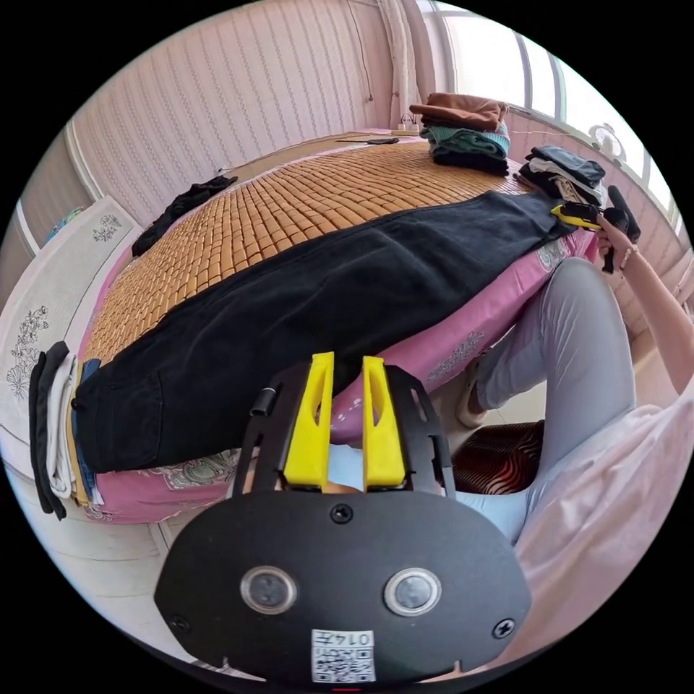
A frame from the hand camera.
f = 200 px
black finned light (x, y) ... Can't see any black finned light.
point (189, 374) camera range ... 21.1 cm.
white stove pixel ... No white stove in view.
